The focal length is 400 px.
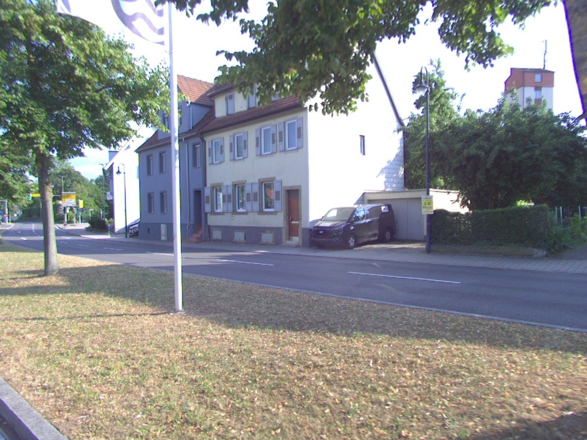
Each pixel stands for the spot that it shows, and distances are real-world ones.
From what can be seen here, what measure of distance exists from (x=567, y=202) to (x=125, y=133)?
36532 millimetres

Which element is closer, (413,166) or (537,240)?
(537,240)

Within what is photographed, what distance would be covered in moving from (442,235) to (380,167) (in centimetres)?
930

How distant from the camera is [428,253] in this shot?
15208 millimetres

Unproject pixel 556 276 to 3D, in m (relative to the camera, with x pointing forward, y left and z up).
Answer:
(9.98, -6.59, -1.37)

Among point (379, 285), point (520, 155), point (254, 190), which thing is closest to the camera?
point (379, 285)

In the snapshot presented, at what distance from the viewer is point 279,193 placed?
21060 mm

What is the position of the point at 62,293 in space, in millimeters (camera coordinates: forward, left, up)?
(7947, 4539, -1408)

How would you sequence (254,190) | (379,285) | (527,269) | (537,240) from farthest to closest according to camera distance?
1. (254,190)
2. (537,240)
3. (527,269)
4. (379,285)

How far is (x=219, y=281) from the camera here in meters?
8.74

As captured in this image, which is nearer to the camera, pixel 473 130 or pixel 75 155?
pixel 75 155

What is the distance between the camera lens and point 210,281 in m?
8.73

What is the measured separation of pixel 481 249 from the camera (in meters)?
14.1

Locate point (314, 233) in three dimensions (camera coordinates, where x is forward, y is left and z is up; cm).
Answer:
(1837, -99, -62)

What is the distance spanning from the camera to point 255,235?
2264 centimetres

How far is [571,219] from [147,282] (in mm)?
15369

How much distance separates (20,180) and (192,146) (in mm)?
10756

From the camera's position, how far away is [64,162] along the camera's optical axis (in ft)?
29.2

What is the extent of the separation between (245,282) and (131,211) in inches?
1606

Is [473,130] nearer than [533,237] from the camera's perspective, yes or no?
No

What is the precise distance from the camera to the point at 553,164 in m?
14.7

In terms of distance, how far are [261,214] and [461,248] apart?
11.0m

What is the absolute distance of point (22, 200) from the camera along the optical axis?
57.8 feet
